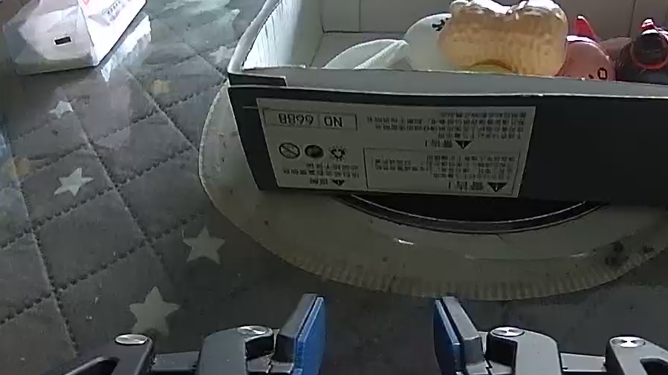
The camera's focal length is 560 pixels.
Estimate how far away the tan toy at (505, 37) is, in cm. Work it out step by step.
Real span ≈ 6.8 cm
Edges: (438, 37), (566, 37)
Apparent span = 566 - 438 = 128 px
Distance = focal length × real span / apparent span = 560 × 6.8 / 128 = 29.8 cm
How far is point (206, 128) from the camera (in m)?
0.333
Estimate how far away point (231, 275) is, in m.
0.241
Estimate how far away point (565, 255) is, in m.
0.246
